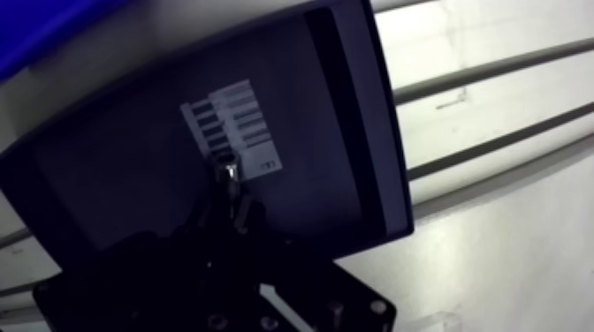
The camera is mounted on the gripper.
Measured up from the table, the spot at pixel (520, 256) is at 0 centimeters.
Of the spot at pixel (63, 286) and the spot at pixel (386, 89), the spot at pixel (386, 89) is lower.
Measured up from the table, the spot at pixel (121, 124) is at 0 centimeters.
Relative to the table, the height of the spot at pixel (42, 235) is 2 centimeters.
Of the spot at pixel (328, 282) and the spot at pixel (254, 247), the spot at pixel (328, 282) is higher.
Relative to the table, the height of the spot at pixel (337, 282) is 8 centimeters.
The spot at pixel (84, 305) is 9 centimeters above the table.
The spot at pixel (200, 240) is 5 centimeters above the table.
